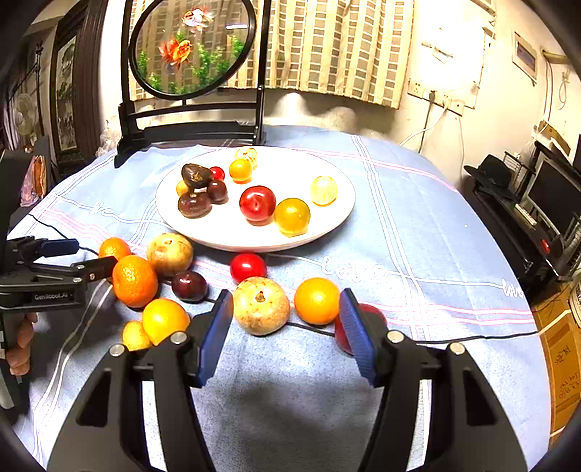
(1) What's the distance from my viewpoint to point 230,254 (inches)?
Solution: 8.7 inches
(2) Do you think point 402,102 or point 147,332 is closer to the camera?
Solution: point 147,332
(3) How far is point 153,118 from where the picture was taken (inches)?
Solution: 40.0 inches
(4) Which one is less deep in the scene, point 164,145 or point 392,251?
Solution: point 392,251
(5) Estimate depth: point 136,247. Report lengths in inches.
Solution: 8.4 inches
